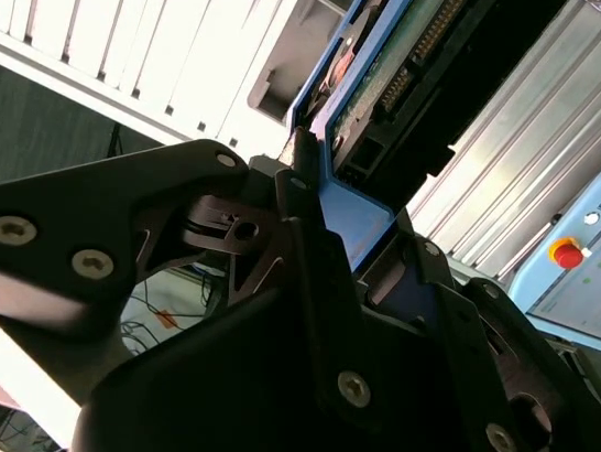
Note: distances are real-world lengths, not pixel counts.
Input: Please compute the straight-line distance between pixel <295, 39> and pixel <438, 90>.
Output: 35.4 centimeters.
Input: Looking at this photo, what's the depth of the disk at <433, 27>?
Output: 11.1 centimeters.
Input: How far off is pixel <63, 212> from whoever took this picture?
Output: 7.6 centimeters.
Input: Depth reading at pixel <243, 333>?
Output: 7.4 centimeters.
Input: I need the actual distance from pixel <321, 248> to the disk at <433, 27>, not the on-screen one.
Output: 6.7 centimeters.
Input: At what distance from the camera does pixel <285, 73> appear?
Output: 45.3 centimeters.
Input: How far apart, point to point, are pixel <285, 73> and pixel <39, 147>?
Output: 131.0 centimeters.
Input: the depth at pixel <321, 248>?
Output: 9.2 centimeters.
